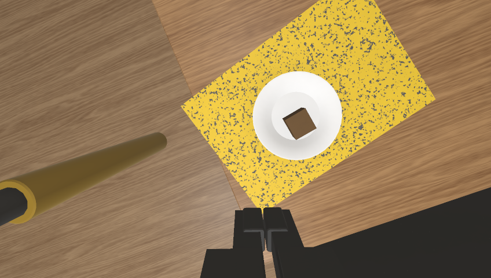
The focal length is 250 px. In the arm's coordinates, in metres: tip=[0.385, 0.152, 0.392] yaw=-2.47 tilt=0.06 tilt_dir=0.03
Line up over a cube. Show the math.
Cube: at (299, 123)
Where the gripper would land: (257, 137)
Gap right in the image ≈ 0.068 m
Gap up in the image ≈ 0.030 m
Image right, in the arm's axes = (cos(yaw), sin(yaw)) = (cos(-2.47), sin(-2.47)) = (-0.783, -0.622)
Image up, in the arm's axes = (-sin(yaw), cos(yaw)) = (0.622, -0.783)
Move = gap right × image right + gap up × image up = 0.068 × (-0.783, -0.622) + 0.030 × (0.622, -0.783) = (-0.035, -0.066) m
Goal = tip + move = (0.385, 0.152) + (-0.035, -0.066) = (0.350, 0.086) m
Length of the move = √((-0.035)² + (-0.066)²) = 0.075 m
Lined up before the move (within 0.02 m)? 0.075 ≥ 0.02, so no
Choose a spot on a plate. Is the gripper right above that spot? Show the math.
Plate: at (288, 101)
Where the gripper would land: (257, 137)
Gap right in the image ≈ 0.055 m
Gap up in the image ≈ 0.065 m
Image right, in the arm's axes = (cos(yaw), sin(yaw)) = (cos(-2.47), sin(-2.47)) = (-0.783, -0.622)
Image up, in the arm's axes = (-sin(yaw), cos(yaw)) = (0.622, -0.783)
Move = gap right × image right + gap up × image up = 0.055 × (-0.783, -0.622) + 0.065 × (0.622, -0.783) = (-0.003, -0.085) m
Goal = tip + move = (0.385, 0.152) + (-0.003, -0.085) = (0.382, 0.067) m
Length of the move = √((-0.003)² + (-0.085)²) = 0.085 m
Lined up (within 0.02 m)? 0.085 ≥ 0.02, so no
